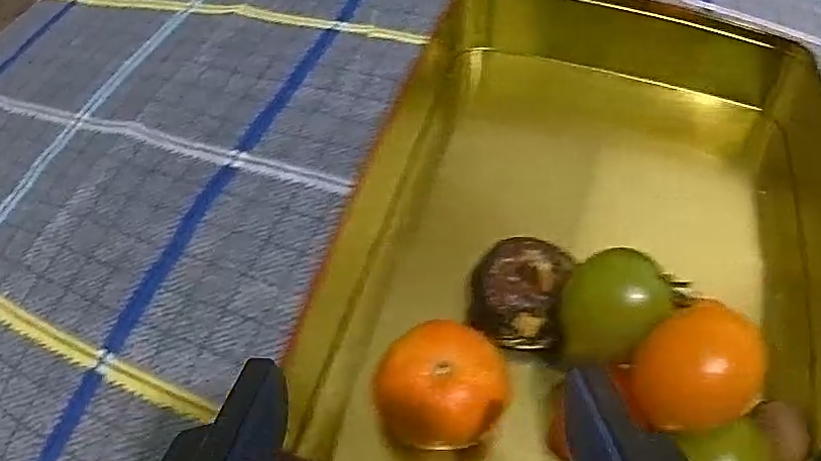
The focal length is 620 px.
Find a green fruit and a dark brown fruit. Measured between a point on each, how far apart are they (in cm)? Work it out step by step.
Green fruit: pixel (617, 301), depth ~ 17.3 cm
Dark brown fruit: pixel (521, 291), depth ~ 19.8 cm
Difference across the image ~ 2.5 cm
Depth difference = 19.8 - 17.3 = 2.5 cm
Distance = sqrt(difference across the image**2 + depth difference**2) = sqrt(2.5**2 + 2.5**2) = 3.5 cm
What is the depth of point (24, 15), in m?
0.368
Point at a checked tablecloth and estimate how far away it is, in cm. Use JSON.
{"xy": [118, 134], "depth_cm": 28.3}
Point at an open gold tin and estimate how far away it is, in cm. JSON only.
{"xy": [622, 74], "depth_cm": 30.1}
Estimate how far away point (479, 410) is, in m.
0.170
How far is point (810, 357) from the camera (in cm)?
20.1
